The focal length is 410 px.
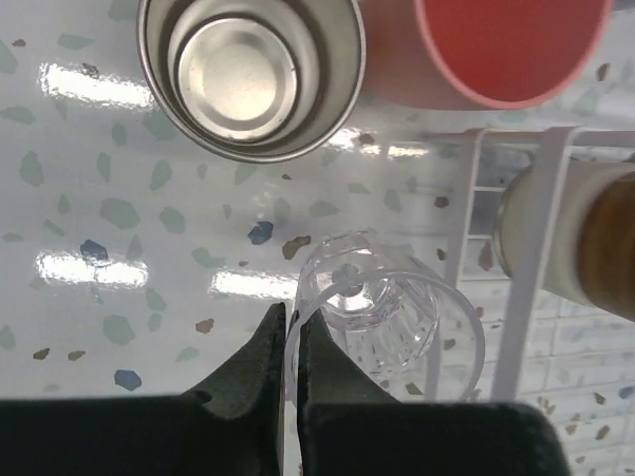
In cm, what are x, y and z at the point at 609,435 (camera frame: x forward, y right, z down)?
(36.1, 26.2, 17.7)

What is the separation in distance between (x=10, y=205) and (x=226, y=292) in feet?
0.38

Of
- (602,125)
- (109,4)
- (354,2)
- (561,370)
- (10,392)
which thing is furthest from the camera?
(561,370)

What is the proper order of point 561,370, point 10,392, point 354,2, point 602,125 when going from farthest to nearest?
point 561,370
point 602,125
point 10,392
point 354,2

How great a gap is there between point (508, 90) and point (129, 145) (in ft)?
0.58

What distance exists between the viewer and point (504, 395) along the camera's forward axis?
0.571 ft

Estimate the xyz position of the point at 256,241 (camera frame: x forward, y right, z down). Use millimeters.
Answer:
(238, -35, 2)

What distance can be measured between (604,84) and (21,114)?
351 mm

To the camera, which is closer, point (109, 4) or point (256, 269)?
point (109, 4)

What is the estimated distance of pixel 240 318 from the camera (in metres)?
0.25

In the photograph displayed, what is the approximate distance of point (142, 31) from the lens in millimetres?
129

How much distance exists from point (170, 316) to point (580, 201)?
21.8 centimetres

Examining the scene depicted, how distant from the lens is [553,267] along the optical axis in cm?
19.5

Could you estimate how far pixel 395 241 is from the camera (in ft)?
0.86

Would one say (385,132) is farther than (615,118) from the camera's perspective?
No

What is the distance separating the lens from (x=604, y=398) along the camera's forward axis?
13.75 inches

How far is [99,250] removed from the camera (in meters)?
0.22

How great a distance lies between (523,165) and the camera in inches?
10.83

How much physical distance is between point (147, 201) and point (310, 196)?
89mm

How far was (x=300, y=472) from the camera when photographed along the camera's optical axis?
0.06m

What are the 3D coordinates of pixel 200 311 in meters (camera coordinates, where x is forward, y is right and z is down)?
(0.239, -0.068, 0.043)

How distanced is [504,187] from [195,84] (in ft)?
0.67

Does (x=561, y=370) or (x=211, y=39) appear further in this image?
(x=561, y=370)
